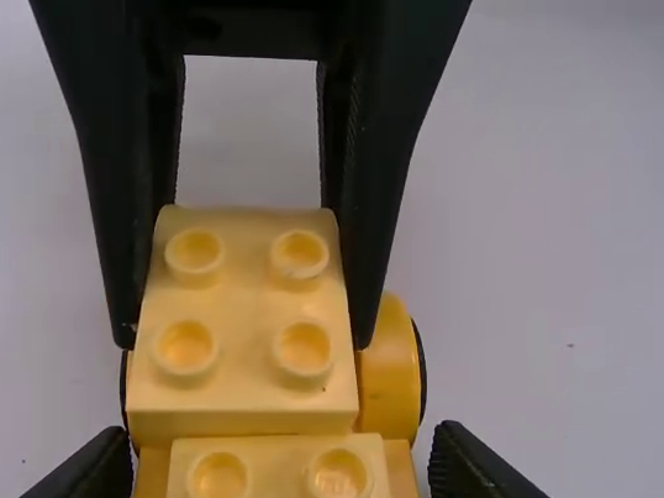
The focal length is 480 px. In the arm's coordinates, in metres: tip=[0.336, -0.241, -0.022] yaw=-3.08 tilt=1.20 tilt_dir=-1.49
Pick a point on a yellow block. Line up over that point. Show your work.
Yellow block: pixel (390, 391)
Where the gripper would land: (282, 452)
Gap right in the image ≈ 0.020 m
Gap up in the image ≈ 0.006 m
Image right, in the arm's axes = (cos(yaw), sin(yaw)) = (cos(-3.08), sin(-3.08)) = (-0.998, -0.062)
Image up, in the arm's axes = (-sin(yaw), cos(yaw)) = (0.062, -0.998)
Move = gap right × image right + gap up × image up = 0.020 × (-0.998, -0.062) + 0.006 × (0.062, -0.998) = (-0.020, -0.007) m
Goal = tip + move = (0.336, -0.241) + (-0.020, -0.007) = (0.316, -0.248) m
Distance to move = √((-0.020)² + (-0.007)²) = 0.021 m
Lined up before moving (within 0.02 m)? 0.021 ≥ 0.02, so no
